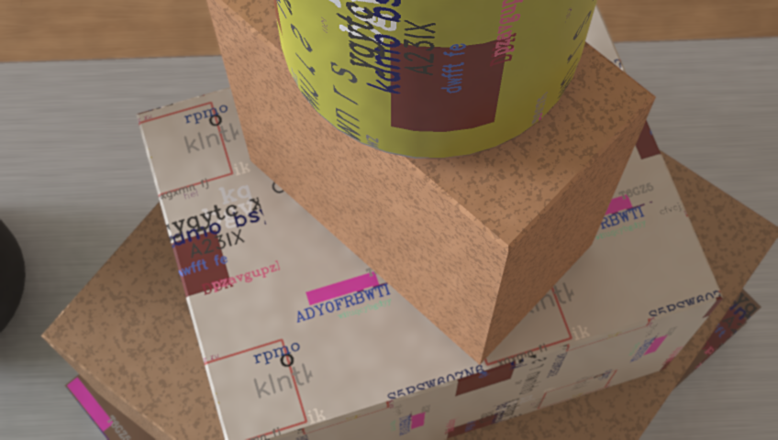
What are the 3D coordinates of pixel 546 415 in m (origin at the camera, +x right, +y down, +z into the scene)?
(0.054, 0.067, 0.433)

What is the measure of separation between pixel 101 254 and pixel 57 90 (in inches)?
3.47

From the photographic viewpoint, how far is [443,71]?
226mm

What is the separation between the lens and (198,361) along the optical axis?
441 millimetres

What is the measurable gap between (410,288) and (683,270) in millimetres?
80

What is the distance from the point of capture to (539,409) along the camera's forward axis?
0.434 m

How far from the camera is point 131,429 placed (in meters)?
0.528

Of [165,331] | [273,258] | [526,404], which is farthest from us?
[165,331]

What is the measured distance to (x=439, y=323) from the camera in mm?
350

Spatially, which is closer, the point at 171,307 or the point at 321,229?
the point at 321,229

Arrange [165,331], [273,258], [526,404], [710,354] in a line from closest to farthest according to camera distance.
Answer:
[273,258], [526,404], [165,331], [710,354]

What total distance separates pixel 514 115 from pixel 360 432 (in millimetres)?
150

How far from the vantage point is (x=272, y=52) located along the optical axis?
27.9 cm

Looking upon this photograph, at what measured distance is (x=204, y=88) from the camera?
611mm

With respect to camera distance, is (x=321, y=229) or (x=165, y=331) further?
(x=165, y=331)

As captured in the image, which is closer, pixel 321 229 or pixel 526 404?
pixel 321 229

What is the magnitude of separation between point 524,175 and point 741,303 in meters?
0.308

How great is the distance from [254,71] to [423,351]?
99 mm

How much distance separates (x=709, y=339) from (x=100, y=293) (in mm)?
257

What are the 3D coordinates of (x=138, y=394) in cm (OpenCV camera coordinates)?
(-8.6, 6.0, 43.7)

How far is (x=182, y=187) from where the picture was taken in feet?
1.220

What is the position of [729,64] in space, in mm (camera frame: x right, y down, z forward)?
(165, -75, 614)

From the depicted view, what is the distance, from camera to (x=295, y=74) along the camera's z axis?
264mm
